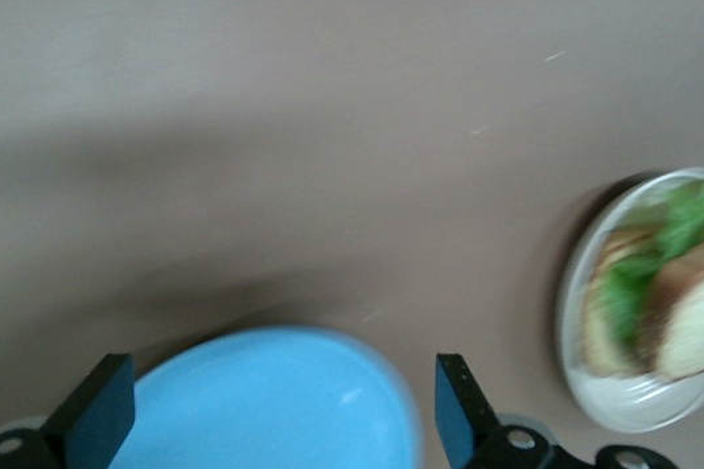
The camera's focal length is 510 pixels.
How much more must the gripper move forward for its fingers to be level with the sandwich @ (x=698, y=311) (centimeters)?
16.2 cm
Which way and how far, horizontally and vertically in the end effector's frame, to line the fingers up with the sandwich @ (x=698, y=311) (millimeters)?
right 256 mm, down 43 mm
